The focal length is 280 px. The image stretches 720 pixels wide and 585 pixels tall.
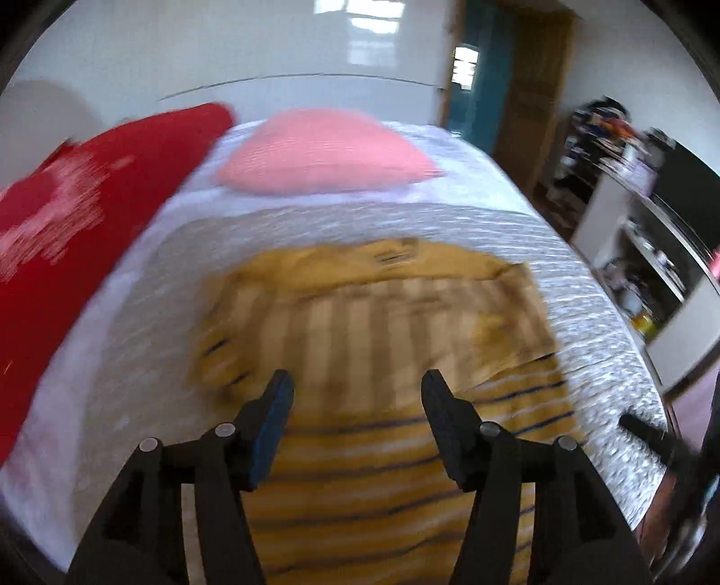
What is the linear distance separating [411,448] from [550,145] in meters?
2.62

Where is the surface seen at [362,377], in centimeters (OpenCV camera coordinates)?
(0.6, 7.0, 25.4)

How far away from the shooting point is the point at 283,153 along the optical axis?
1.364ft

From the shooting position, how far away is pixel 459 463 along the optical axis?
6.5cm

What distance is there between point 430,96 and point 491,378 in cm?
212.4

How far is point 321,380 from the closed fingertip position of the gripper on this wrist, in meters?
0.13

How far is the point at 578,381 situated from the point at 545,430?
0.369ft

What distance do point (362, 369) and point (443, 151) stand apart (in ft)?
2.94

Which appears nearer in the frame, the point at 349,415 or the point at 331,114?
the point at 349,415

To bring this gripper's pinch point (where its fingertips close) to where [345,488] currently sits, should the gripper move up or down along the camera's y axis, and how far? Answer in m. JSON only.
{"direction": "down", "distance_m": 0.115}

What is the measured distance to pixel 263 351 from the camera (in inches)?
10.07

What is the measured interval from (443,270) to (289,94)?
73.56 inches

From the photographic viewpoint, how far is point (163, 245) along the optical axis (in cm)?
39.0

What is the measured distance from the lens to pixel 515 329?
0.962 ft

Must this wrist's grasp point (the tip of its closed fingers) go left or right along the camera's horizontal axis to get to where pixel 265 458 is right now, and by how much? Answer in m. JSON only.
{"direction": "left", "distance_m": 0.027}

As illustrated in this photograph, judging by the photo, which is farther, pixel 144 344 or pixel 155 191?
pixel 155 191

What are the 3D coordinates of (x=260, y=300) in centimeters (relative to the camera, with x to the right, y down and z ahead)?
(-11.1, -0.3, 30.5)

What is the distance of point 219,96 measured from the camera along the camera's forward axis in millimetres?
1358

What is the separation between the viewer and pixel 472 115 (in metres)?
2.37

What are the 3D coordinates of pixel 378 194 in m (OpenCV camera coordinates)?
(0.045, -0.224, 0.541)

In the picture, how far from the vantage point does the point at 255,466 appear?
64 mm

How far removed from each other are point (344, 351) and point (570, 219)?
2.30 meters

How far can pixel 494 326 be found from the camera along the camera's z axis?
0.30 m

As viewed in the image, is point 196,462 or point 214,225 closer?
point 196,462

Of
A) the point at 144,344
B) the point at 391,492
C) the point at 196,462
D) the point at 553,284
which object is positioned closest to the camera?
the point at 196,462

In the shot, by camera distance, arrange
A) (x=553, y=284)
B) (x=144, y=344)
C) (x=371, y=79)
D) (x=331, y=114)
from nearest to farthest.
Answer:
(x=144, y=344)
(x=553, y=284)
(x=331, y=114)
(x=371, y=79)

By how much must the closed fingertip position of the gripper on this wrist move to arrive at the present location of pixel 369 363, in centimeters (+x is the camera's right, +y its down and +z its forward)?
(1.2, 2.4, 13.3)
